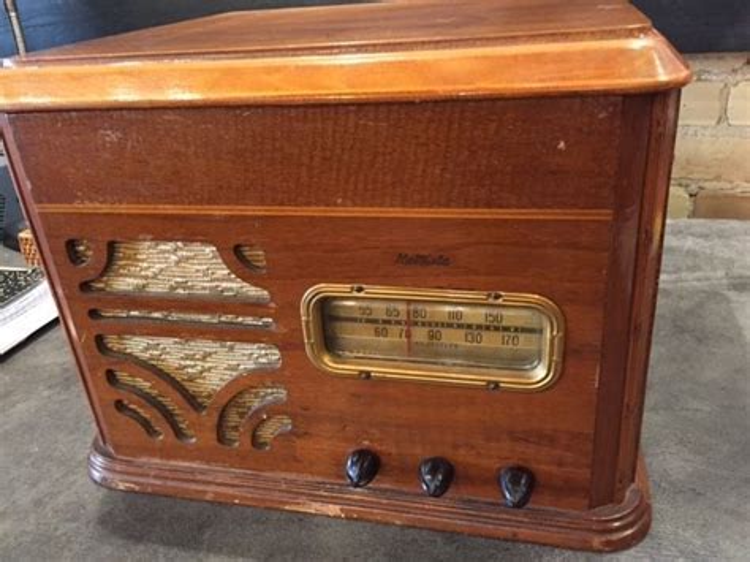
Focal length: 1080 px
Q1. Depth reading at the gold dial bezel @ (434,372)?
a. 140.7 centimeters
b. 75.5 centimeters
A1. b

Q2. Let me know the depth of the surface at (114,390).
a. 41.4 centimeters
b. 84.5 centimeters
A2. b

Q3. Need depth of the decorative grille cutout @ (174,271) from the camera.
a. 78.2 centimeters
b. 23.9 centimeters
c. 43.2 centimeters
d. 141.5 centimeters
A3. a

Q4. What's the depth of the surface at (372,140) in this frame?
a. 732.2 centimeters
b. 332.8 centimeters
c. 151.3 centimeters
d. 68.8 centimeters
A4. d

Q5. Give me the range from the camera to the surface at (394,235).
a. 71.2 centimeters
b. 121.6 centimeters
c. 207.7 centimeters
d. 41.7 centimeters
A5. a

Q6. Estimate the camera's range to the surface at (185,125).
a. 71.1 centimeters
b. 44.7 centimeters
c. 28.1 centimeters
d. 17.6 centimeters
A6. a

